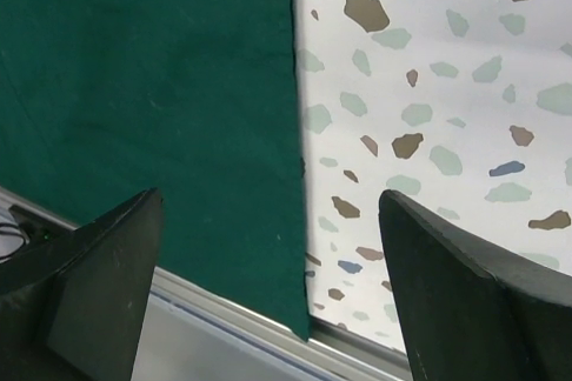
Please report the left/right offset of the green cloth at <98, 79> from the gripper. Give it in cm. Left by 12.6 cm
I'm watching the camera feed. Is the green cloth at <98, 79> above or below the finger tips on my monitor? Above
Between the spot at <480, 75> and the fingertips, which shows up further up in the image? The spot at <480, 75>
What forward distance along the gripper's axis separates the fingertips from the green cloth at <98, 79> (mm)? About 167 mm
